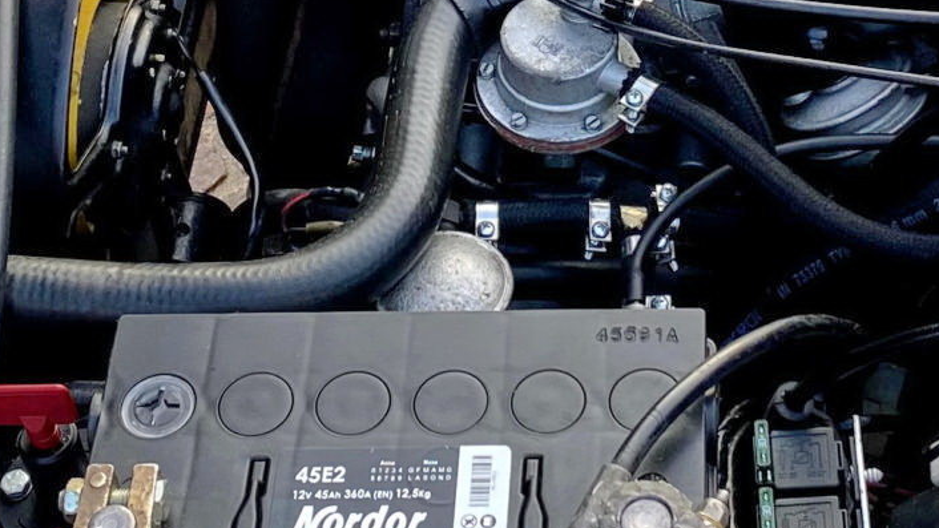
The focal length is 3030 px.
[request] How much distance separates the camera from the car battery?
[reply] 43.5 inches
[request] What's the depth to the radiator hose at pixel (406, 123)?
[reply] 50.0 inches
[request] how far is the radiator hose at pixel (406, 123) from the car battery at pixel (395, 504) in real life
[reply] 8.2 inches
